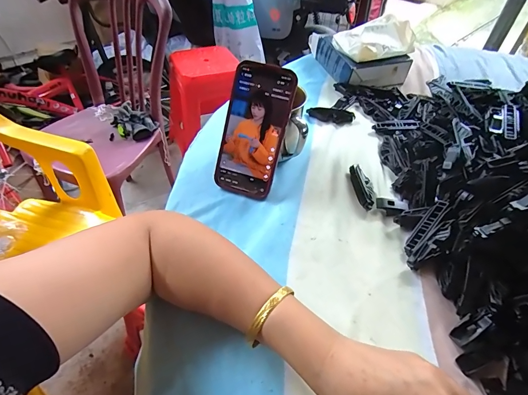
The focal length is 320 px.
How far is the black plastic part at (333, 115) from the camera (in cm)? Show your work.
Edges: (306, 110), (354, 119)
Actual span across the view ≈ 8.3 cm
Apparent span = sqrt((354 - 306)^2 + (119 - 110)^2) = 49 px
Depth = focal length * actual span / apparent span = 320 * 8.3 / 49 = 54.2 cm
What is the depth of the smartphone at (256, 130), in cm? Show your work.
Edges: (269, 64), (239, 194)
Actual span across the view ≈ 16.7 cm
Apparent span = sqrt((269 - 239)^2 + (194 - 64)^2) = 133 px
Depth = focal length * actual span / apparent span = 320 * 16.7 / 133 = 40.2 cm
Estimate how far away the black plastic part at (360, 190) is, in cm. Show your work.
Edges: (353, 164), (370, 210)
Actual span across the view ≈ 6.6 cm
Apparent span = sqrt((370 - 353)^2 + (210 - 164)^2) = 49 px
Depth = focal length * actual span / apparent span = 320 * 6.6 / 49 = 43.1 cm
